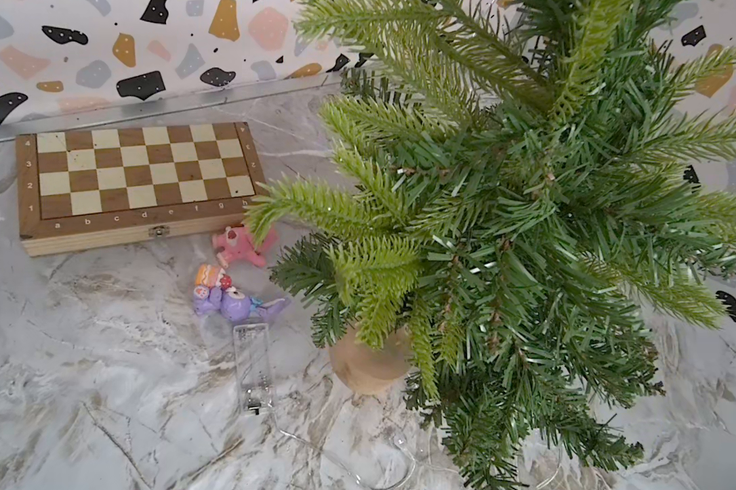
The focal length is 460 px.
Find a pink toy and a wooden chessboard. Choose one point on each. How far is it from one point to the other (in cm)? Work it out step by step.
Pink toy: pixel (236, 246), depth ≈ 47.2 cm
Wooden chessboard: pixel (109, 187), depth ≈ 45.4 cm
Gap in the image plane ≈ 13.5 cm
Depth gap = 47.2 - 45.4 = 1.8 cm
Total distance = √(gap in the image plane² + depth gap²) = √(13.5² + 1.8²) = 13.6 cm
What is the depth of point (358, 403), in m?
0.45
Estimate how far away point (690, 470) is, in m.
0.50
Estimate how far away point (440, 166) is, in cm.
20.6
